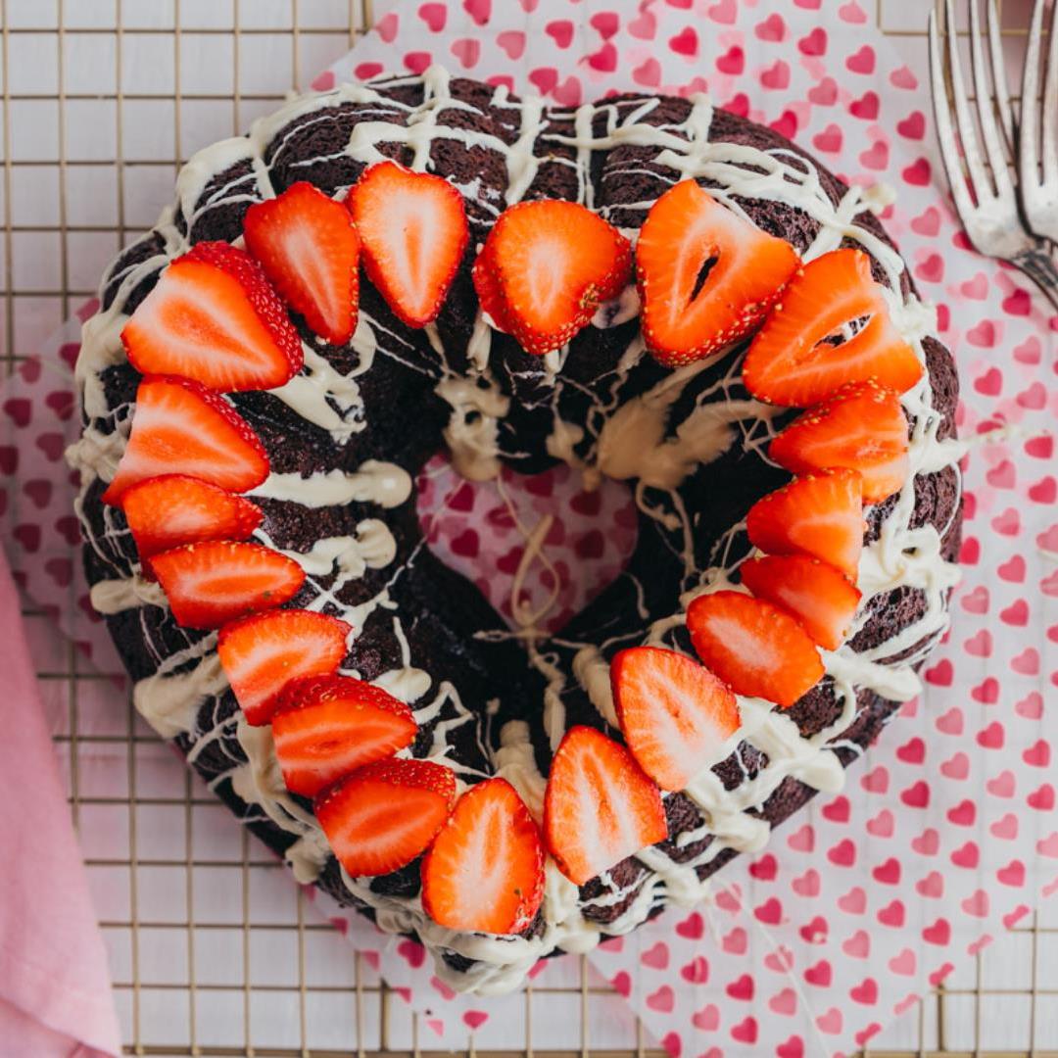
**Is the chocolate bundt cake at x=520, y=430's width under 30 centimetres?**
yep

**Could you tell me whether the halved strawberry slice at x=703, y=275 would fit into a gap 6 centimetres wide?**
yep

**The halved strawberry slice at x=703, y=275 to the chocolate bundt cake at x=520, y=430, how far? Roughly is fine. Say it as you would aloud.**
nine centimetres

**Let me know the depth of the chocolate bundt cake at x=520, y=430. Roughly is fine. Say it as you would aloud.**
fifty-four centimetres

